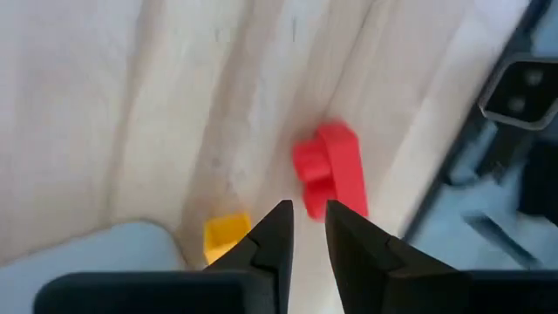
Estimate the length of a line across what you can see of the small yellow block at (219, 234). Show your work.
Actual span ≈ 3.8 cm
Edges: (204, 246), (247, 214)
Span in the image = √((247 − 204)² + (246 − 214)²) = 54 px
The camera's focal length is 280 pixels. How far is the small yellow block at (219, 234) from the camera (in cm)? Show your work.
Depth = focal length × actual span ÷ span in the image = 280 × 3.8 ÷ 54 = 19.7 cm
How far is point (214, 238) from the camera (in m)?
0.186
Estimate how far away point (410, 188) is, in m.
0.231
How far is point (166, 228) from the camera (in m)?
0.195
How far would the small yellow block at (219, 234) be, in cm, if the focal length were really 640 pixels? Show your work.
Depth = focal length × actual span ÷ span in the image = 640 × 3.8 ÷ 54 = 45.0 cm
